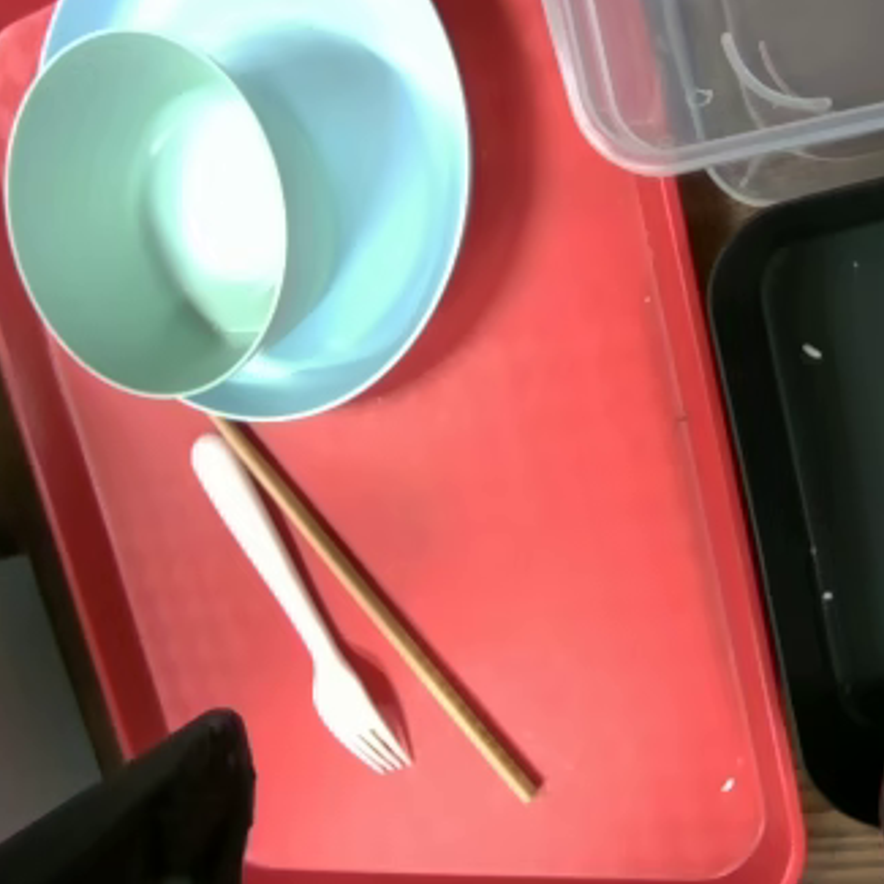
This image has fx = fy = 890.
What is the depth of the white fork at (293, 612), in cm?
36.5
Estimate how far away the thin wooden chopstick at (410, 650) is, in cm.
35.1
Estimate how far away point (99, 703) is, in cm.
42.4
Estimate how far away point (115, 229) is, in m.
0.333
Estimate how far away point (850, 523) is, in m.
0.282
